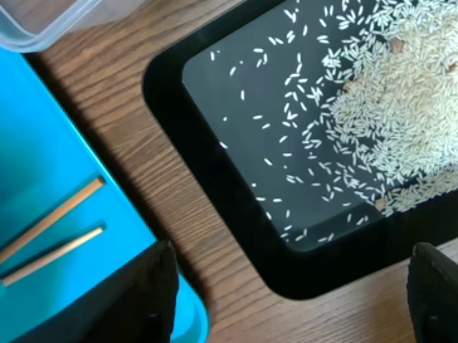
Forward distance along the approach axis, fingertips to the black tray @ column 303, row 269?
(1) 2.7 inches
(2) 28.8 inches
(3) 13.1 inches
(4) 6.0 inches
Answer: 4
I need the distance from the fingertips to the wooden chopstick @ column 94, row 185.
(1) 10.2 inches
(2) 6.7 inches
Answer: 1
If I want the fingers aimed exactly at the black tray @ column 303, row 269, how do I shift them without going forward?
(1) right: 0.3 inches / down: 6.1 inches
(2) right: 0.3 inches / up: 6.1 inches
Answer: 1
